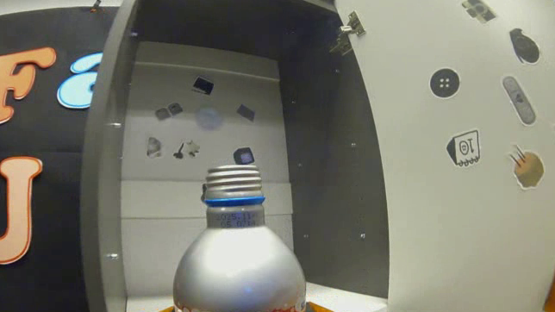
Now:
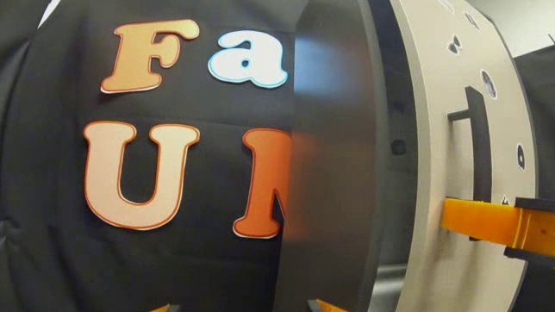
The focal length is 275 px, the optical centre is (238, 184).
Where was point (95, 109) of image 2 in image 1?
out of view
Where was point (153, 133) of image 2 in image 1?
[2, 167]
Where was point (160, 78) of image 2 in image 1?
[12, 110]
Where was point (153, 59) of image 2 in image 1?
[9, 91]
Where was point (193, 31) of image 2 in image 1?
[49, 59]
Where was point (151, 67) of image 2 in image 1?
[6, 100]
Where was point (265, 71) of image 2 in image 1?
hidden
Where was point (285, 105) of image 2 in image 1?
hidden
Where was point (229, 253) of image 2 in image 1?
[82, 285]
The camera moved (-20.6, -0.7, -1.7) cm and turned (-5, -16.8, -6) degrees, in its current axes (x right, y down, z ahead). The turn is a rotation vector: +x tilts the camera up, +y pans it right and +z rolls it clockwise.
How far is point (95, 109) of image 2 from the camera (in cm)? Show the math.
In image 1: out of view, so can't triangulate
Estimated depth ≈ 70.3 cm
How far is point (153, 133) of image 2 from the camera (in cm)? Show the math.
In image 1: (2, 167)
Lens distortion: too large to triangulate
Estimated depth ≈ 70.2 cm
